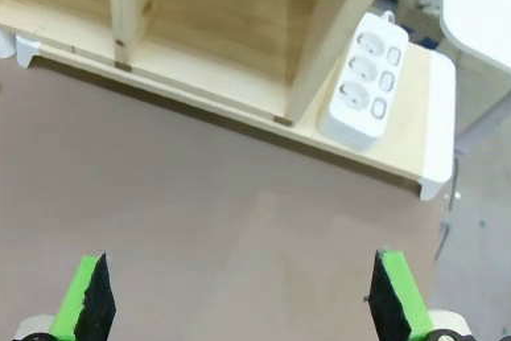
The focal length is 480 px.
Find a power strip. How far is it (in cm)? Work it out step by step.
Position in the image: (369, 77)
Opposite edges: (341, 72), (394, 94)
Size in pixels = √((394 - 341)² + (94 - 72)²) = 57 px
Real size ≈ 6.7 cm
Depth = focal length · real size / size in pixels = 480 · 6.7 / 57 = 56.4 cm
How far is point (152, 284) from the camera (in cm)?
49.0
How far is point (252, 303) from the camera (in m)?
0.498
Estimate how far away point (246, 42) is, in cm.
55.7
